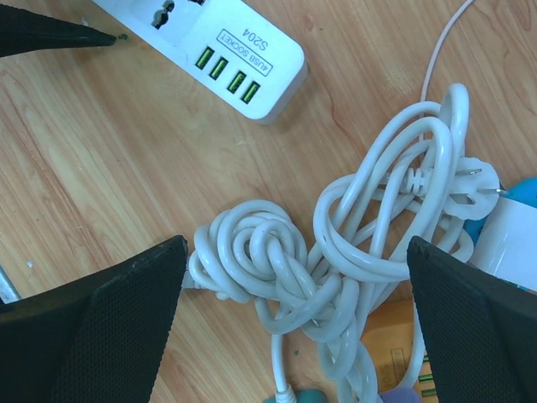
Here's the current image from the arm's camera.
After releasing the white power strip, which way in the camera image should the wrist move to get to the white plug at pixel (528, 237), right or left? -> right
If the frame were rotated by one half-turn, where would the white plug sit relative to the white power strip, right or left? -> left
If the picture loses rows of pixels from its bottom, does the white power strip outlast the white plug? -> yes
